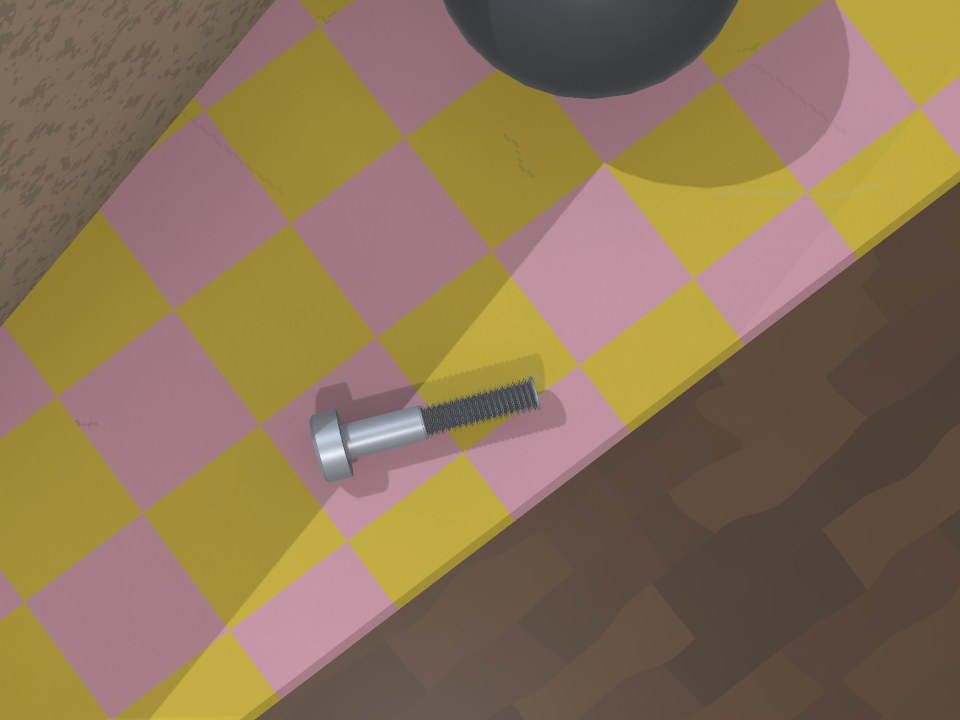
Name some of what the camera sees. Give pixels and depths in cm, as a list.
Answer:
- bolt (408, 425): 36.3 cm

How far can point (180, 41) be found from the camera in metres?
0.35

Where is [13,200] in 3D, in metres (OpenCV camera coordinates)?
(-0.091, -0.031, 0.329)

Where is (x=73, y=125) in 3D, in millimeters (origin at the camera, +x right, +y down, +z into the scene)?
(-79, -46, 329)

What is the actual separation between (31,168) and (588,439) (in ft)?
0.43

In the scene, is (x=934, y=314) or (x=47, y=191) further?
(x=934, y=314)

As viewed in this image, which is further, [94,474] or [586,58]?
[94,474]

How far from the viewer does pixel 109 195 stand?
0.38 meters

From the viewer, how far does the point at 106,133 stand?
348 millimetres

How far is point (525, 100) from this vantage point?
14.99 inches

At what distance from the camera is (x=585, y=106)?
0.38 m

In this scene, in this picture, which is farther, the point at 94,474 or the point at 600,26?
the point at 94,474

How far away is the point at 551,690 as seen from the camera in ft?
3.27

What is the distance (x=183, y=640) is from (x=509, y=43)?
0.15 meters

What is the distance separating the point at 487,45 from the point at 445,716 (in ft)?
2.33

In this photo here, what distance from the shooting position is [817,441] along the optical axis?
3.316ft

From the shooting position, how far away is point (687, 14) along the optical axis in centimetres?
33.0
